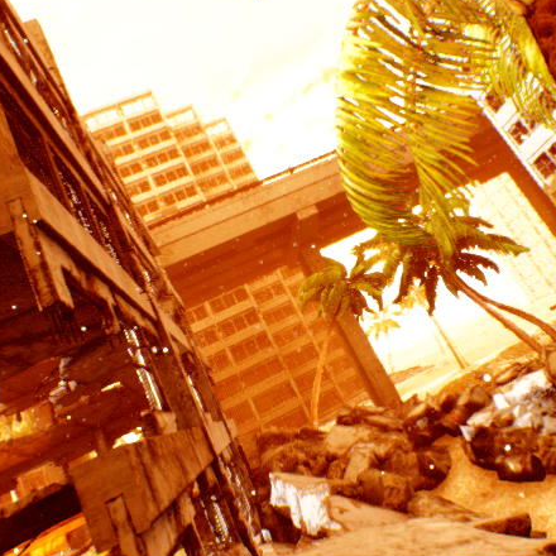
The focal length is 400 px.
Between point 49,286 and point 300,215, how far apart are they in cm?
2787

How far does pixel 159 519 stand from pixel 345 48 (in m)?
4.42

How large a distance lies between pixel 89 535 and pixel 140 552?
30928 millimetres

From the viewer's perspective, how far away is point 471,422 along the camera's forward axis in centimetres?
1171

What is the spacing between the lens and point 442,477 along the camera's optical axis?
11074mm

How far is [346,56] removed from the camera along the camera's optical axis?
10.6 ft

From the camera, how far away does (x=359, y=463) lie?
41.1 ft

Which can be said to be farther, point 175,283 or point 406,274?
point 175,283

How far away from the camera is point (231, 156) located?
66.1 metres

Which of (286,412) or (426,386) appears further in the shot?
(286,412)

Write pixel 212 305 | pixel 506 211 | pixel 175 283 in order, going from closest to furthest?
pixel 175 283
pixel 212 305
pixel 506 211

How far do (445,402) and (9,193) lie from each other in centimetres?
1462

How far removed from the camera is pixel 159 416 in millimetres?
5474

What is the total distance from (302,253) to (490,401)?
2283cm

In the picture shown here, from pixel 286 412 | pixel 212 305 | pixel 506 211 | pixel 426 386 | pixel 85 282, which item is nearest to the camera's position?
pixel 85 282

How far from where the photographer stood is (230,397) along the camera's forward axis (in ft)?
141

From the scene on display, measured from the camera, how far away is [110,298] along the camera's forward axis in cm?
571

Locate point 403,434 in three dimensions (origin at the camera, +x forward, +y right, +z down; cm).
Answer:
(1402, 436, 544)

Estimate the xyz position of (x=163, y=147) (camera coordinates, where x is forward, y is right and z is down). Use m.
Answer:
(52.18, -14.76, -16.78)

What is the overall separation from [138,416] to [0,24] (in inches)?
594

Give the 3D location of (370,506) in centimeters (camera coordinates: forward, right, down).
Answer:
(888, 205, 506)

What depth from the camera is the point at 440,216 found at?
14.2 feet

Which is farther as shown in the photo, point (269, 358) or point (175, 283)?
point (269, 358)
